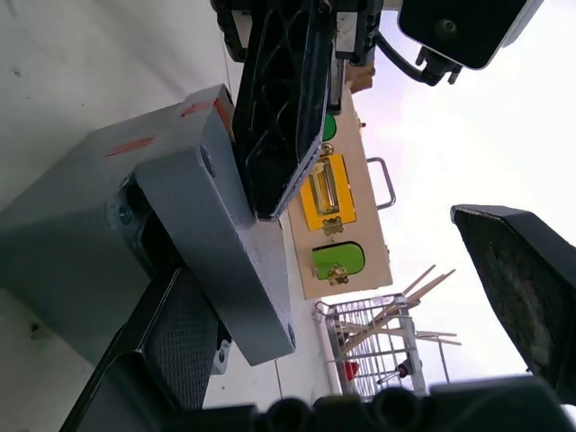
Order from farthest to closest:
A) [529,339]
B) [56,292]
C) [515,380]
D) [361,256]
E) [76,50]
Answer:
[361,256]
[76,50]
[56,292]
[529,339]
[515,380]

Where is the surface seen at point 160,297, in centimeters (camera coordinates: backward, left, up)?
(-6.8, 2.5, -1.6)

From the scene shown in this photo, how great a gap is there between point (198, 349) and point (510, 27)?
0.452ft

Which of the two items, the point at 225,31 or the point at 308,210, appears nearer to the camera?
the point at 225,31

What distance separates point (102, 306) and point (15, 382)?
2.6 centimetres

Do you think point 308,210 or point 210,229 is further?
point 308,210

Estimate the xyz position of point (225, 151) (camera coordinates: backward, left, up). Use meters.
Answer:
(-0.092, 0.016, 0.016)

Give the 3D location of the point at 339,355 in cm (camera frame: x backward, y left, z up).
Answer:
(-54.9, -8.0, -21.8)

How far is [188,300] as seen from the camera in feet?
0.251

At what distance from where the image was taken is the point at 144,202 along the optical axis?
87 millimetres

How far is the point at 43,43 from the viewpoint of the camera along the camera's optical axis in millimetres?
111

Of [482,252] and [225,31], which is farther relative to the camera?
[225,31]

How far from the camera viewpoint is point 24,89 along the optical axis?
102 mm

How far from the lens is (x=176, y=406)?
2.49 inches

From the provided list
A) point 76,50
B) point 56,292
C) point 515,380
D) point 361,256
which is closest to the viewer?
point 515,380

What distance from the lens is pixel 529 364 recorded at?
7.0 centimetres

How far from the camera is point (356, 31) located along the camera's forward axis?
119 mm

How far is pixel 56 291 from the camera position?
92 millimetres

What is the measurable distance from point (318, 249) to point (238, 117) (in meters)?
0.371

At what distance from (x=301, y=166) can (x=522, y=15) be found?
93 millimetres

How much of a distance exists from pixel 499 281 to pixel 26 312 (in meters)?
0.118

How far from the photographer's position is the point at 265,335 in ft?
0.313
